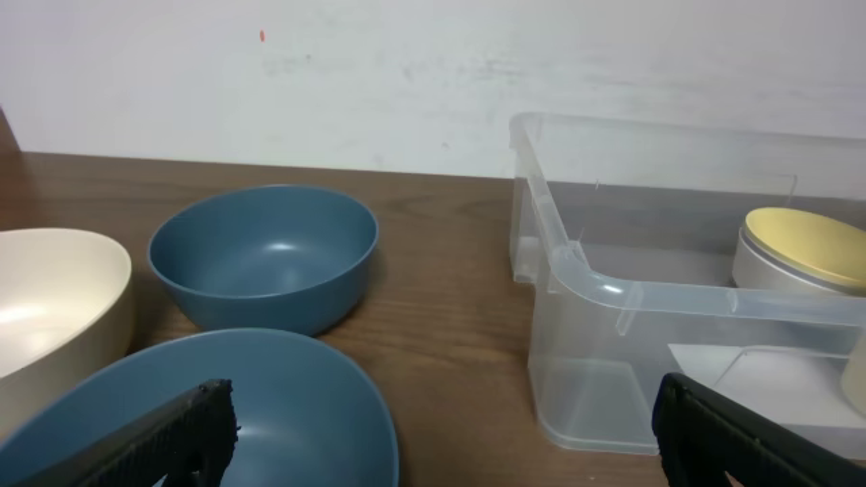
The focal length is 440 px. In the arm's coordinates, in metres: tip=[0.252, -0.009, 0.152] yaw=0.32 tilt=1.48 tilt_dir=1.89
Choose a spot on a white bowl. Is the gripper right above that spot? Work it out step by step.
White bowl: at (64, 265)
Spot straight below the gripper: below the picture
Error right in the picture ≈ -0.275 m
Error up in the picture ≈ 0.210 m
Picture right, in the arm's axes = (cos(yaw), sin(yaw)) = (cos(0.32), sin(0.32)) = (0.949, 0.315)
Picture up, in the arm's axes = (-sin(yaw), cos(yaw)) = (-0.315, 0.949)
Move = error right × picture right + error up × picture up = -0.275 × (0.949, 0.315) + 0.210 × (-0.315, 0.949) = (-0.327, 0.113) m
Target = tip + move = (0.252, -0.009) + (-0.327, 0.113) = (-0.075, 0.104) m
Distance to move = √((-0.327)² + 0.113²) = 0.346 m
Lined up (within 0.02 m)? 0.346 ≥ 0.02, so no
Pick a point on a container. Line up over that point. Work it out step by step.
Container: at (639, 194)
Spot straight below the gripper: below the picture
Error right in the picture ≈ 0.212 m
Error up in the picture ≈ 0.341 m
Picture right, in the arm's axes = (cos(yaw), sin(yaw)) = (cos(0.32), sin(0.32)) = (0.949, 0.315)
Picture up, in the arm's axes = (-sin(yaw), cos(yaw)) = (-0.315, 0.949)
Move = error right × picture right + error up × picture up = 0.212 × (0.949, 0.315) + 0.341 × (-0.315, 0.949) = (0.094, 0.390) m
Target = tip + move = (0.252, -0.009) + (0.094, 0.390) = (0.346, 0.381) m
Distance to move = √(0.094² + 0.390²) = 0.401 m
Lined up before the move (within 0.02 m)? 0.401 ≥ 0.02, so no
